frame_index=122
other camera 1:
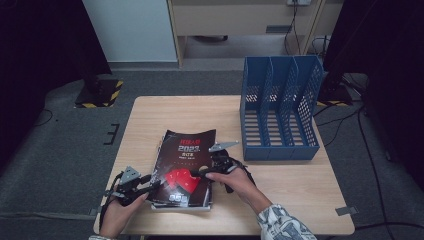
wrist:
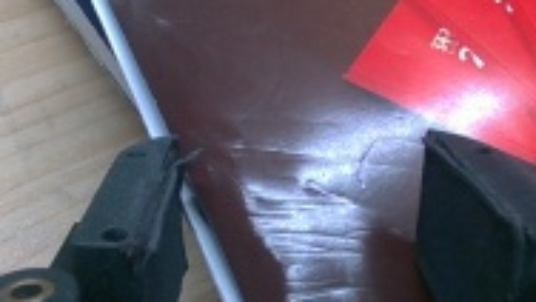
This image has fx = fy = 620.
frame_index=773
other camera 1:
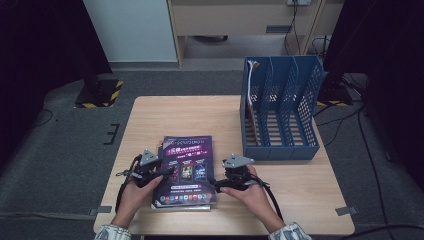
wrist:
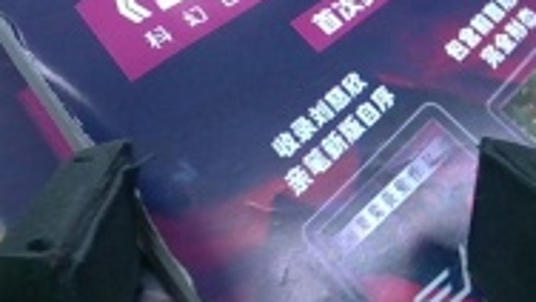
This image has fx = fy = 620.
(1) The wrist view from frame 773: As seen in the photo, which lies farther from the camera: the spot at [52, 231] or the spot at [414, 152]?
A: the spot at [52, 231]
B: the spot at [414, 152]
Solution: B: the spot at [414, 152]
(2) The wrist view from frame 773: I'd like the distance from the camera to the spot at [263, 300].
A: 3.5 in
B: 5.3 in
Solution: A: 3.5 in
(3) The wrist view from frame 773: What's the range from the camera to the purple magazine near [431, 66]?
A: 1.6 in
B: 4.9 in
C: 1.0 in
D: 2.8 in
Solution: B: 4.9 in
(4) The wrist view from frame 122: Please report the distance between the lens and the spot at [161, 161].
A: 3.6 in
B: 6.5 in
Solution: A: 3.6 in
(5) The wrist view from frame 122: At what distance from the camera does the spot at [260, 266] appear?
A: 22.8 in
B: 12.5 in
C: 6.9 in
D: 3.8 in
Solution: D: 3.8 in
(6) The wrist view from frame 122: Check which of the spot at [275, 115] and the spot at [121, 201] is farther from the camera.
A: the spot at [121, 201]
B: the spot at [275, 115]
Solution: B: the spot at [275, 115]
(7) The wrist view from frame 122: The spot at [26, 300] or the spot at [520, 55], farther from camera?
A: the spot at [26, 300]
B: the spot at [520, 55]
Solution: B: the spot at [520, 55]
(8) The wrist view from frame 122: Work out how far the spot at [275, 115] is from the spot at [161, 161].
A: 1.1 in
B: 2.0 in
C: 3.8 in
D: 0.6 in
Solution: A: 1.1 in
